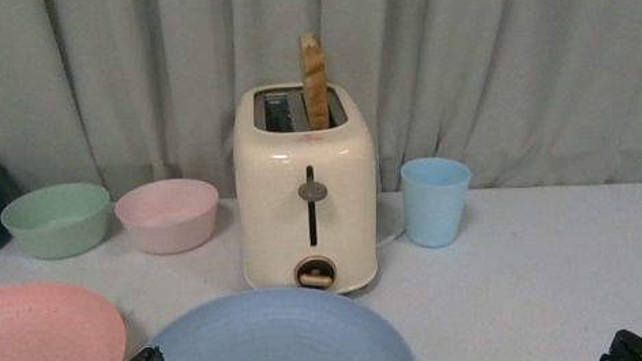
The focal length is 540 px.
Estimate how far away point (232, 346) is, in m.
0.475
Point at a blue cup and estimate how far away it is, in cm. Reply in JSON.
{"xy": [446, 200], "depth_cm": 57.7}
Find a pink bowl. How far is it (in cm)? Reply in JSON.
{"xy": [168, 202], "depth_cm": 67.5}
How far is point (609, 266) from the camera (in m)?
0.575
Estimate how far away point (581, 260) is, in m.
0.586
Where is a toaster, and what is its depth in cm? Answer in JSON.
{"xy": [304, 180], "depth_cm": 46.4}
